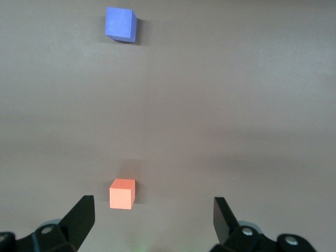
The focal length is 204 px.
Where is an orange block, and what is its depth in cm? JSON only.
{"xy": [121, 193], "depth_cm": 56.4}
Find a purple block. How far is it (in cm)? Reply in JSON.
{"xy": [119, 23], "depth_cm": 46.5}
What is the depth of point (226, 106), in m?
0.564
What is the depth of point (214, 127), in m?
0.578
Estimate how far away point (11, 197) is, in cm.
63.7
